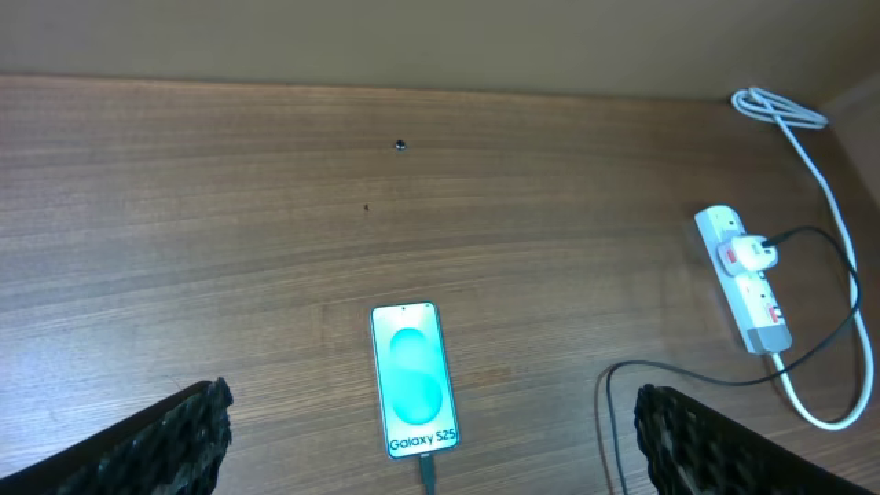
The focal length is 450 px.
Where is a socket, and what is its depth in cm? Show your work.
Pixel: (752, 303)
Opposite edges: (723, 288), (762, 272)
Span in the image = sqrt((762 - 723)^2 + (288 - 272)^2) = 42 px
Actual span: about 5.9 cm
Distance from the camera = focal length * actual span / span in the image = 450 * 5.9 / 42 = 63.2 cm
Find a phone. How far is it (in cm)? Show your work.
Pixel: (420, 421)
Opposite edges: (403, 305), (424, 453)
Span in the image = sqrt((424 - 403)^2 + (453 - 305)^2) = 149 px
Actual span: about 14.4 cm
Distance from the camera = focal length * actual span / span in the image = 450 * 14.4 / 149 = 43.5 cm
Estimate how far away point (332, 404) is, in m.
0.417
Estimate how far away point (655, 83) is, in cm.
68.7
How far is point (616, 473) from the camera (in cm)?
46.4
